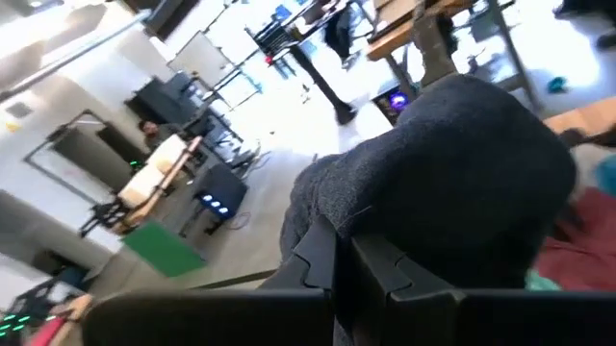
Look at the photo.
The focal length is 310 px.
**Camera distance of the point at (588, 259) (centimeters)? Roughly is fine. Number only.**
37

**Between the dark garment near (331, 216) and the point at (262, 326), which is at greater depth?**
dark garment near (331, 216)

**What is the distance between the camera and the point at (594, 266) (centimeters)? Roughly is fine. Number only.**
36

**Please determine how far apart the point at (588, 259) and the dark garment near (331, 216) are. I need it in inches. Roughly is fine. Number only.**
17

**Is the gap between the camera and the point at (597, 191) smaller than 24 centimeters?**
no

